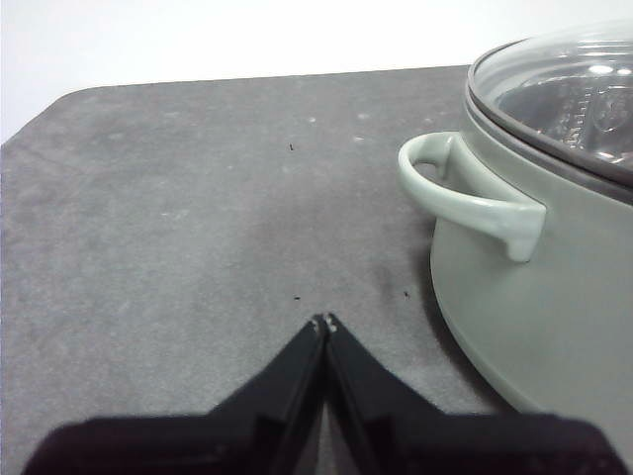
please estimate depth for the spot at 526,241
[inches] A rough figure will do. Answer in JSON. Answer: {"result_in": 7}
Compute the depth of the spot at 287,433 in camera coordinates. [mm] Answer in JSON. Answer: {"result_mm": 75}
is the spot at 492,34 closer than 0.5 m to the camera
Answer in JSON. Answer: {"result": false}
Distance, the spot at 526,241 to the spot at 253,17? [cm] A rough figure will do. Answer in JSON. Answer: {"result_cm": 65}
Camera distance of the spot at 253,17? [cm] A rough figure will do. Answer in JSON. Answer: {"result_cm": 69}
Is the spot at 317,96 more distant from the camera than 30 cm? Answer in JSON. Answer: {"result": true}
